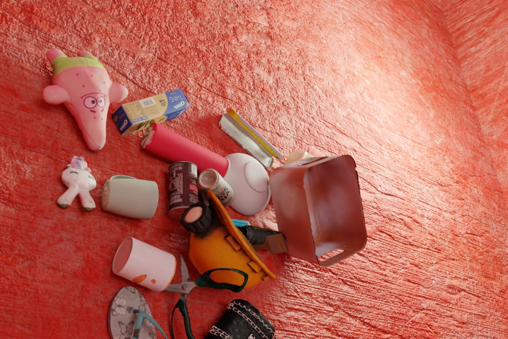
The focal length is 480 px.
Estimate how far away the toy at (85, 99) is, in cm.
103.1
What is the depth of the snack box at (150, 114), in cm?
115.9
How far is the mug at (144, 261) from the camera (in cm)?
96.7
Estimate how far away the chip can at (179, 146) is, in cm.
116.5
